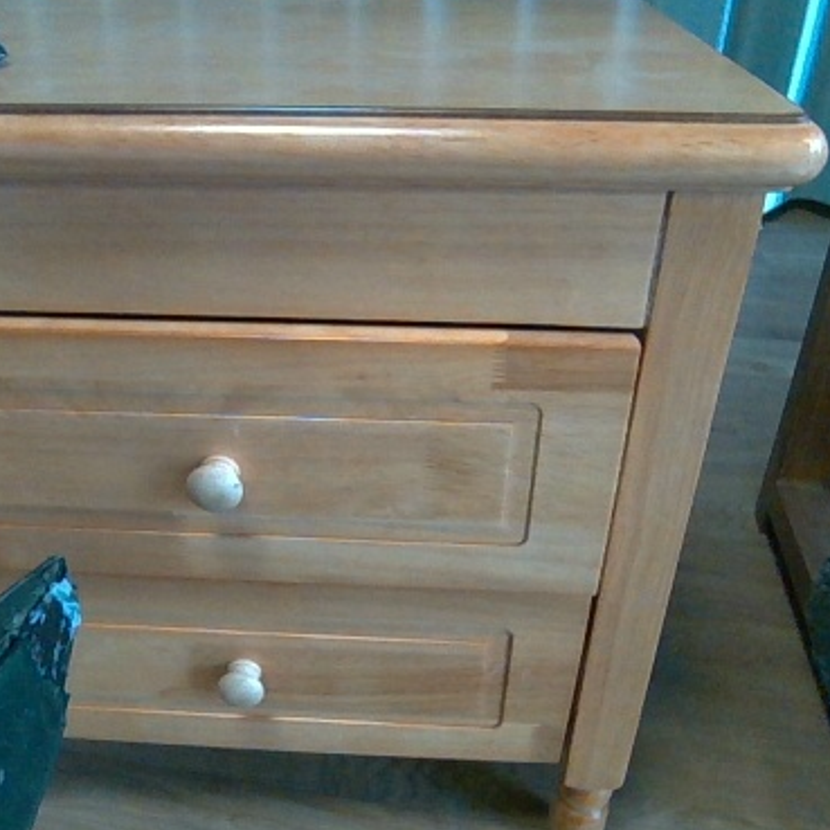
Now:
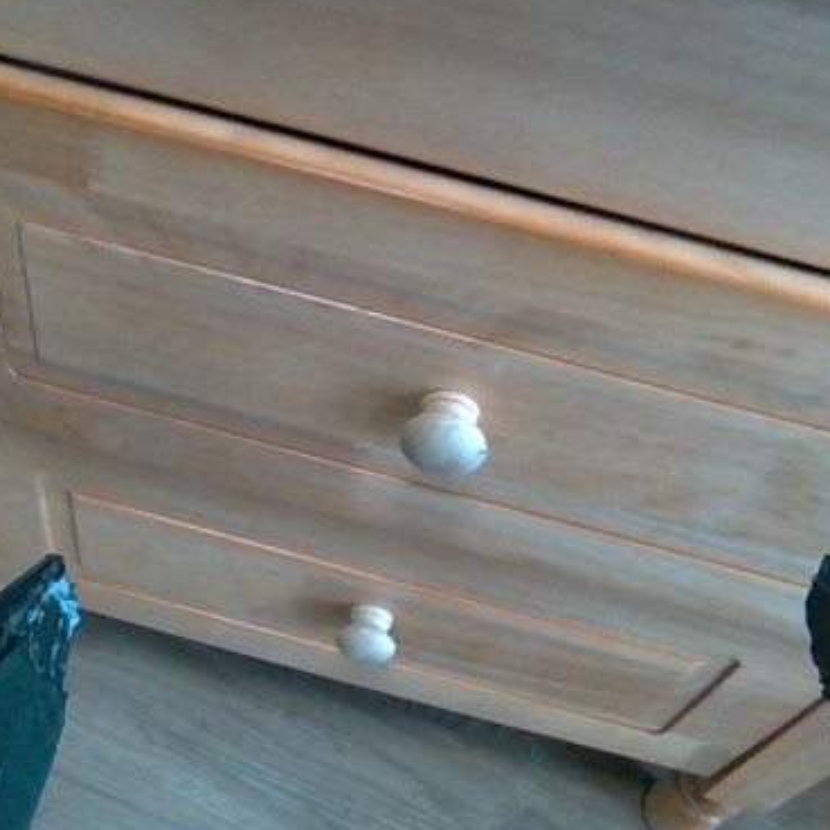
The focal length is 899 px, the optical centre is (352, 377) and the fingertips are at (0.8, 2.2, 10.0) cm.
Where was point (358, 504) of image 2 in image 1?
[194, 563]
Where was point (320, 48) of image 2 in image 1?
[74, 264]
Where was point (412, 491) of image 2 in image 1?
[223, 541]
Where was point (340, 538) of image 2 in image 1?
[198, 602]
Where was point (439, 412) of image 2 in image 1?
[207, 468]
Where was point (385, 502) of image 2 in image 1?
[210, 556]
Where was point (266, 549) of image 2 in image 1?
[153, 630]
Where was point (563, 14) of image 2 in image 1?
[189, 218]
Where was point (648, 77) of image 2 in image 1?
[244, 239]
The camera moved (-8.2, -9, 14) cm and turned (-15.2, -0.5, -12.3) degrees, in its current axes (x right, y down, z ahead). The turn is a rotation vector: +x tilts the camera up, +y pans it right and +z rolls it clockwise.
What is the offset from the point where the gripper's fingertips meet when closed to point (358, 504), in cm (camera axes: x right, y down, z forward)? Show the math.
Same point in image 1: (194, 563)
Lens distortion: small
With the camera's turn undone = (194, 563) rotated by (15.2, 0.5, 12.3) degrees = (194, 287)
Shift in y = 287 − 504 = -217 px
Pixels from centre = 287 − 377 = -90 px
Depth = (focal length × move down − pixels from centre × move ahead) ÷ shift = (899 × (-9) − (-90) × 14) ÷ (-217) = (-8091 − (-1260)) ÷ (-217) = -6831 ÷ (-217) = 31.5 cm
Right of the camera = (x − centre x) × depth ÷ focal length = (358 − 352) × 31.5 ÷ 899 = 0.2 cm
Down from the camera = (y − centre y) × depth ÷ focal length = (504 − 377) × 31.5 ÷ 899 = 4.4 cm
Offset = (right, down, depth) − fingertips = (0.2, 4.4, 31.5) − (0.8, 2.2, 10.0) = (-0.6, 2.2, 21.5) cm
Is that point where the fingertips would close? no
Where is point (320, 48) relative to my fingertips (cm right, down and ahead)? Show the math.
Same point in image 1: (74, 264)
Lens distortion: small
With the camera's turn undone = (74, 264) rotated by (15.2, 0.5, 12.3) degrees = (120, -53)
Shift in x = 120 − 320 = -200 px
Pixels from centre = 120 − 352 = -232 px
Depth = (focal length × move right − pixels from centre × move ahead) ÷ shift = (899 × (-8.2) − (-232) × 14) ÷ (-200) = (-7371.8 − (-3248)) ÷ (-200) = -4123.8 ÷ (-200) = 20.6 cm
Right of the camera = (x − centre x) × depth ÷ focal length = (320 − 352) × 20.6 ÷ 899 = -0.7 cm
Down from the camera = (y − centre y) × depth ÷ focal length = (48 − 377) × 20.6 ÷ 899 = -7.5 cm
Offset = (right, down, depth) − fingertips = (-0.7, -7.5, 20.6) − (0.8, 2.2, 10.0) = (-1.5, -9.7, 10.6) cm
Is that point where the fingertips would close? no
